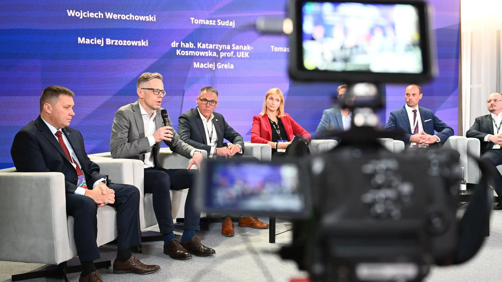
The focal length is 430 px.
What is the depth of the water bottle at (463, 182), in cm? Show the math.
Opposite edges: (463, 167), (463, 194)
Physical size ≈ 25.1 cm
Apparent size = 194 - 167 = 27 px
Depth = focal length × physical size / apparent size = 430 × 25.1 / 27 = 399.7 cm
